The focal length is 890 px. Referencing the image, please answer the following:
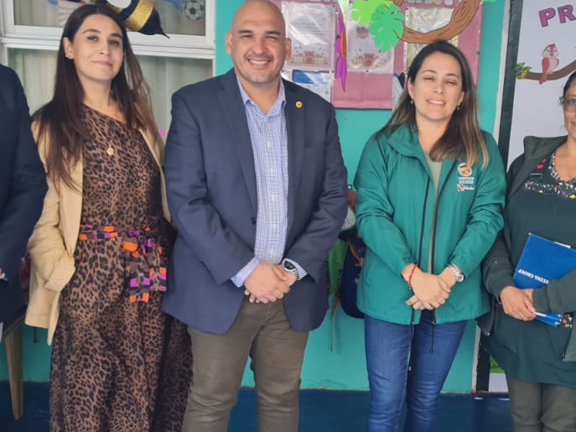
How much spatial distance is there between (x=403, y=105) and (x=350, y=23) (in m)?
1.14

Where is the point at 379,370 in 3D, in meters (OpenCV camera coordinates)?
(0.30, 0.50, 2.84)

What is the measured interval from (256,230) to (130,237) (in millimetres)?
398

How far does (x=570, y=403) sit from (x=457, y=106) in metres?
1.00

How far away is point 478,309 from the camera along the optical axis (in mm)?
2834

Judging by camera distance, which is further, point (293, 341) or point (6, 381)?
point (6, 381)

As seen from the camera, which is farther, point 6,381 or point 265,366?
point 6,381

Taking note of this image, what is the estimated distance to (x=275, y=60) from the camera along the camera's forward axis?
266 centimetres

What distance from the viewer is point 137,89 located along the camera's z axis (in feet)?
9.42

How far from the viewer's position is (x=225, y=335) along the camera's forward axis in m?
2.69

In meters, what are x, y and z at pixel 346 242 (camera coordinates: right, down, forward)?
(0.26, 0.12, 3.86)

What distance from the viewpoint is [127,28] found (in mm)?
3125

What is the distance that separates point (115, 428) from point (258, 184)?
937 millimetres

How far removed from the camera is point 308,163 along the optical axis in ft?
9.01

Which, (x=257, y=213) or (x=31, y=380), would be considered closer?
(x=257, y=213)

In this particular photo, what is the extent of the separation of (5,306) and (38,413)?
1555mm

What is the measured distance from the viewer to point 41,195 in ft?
8.40

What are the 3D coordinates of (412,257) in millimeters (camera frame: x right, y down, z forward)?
(389, 132, 2761)

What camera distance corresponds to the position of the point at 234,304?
2.64 m

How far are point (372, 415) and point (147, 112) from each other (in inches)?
47.8

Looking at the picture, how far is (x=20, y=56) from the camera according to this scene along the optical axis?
414 centimetres
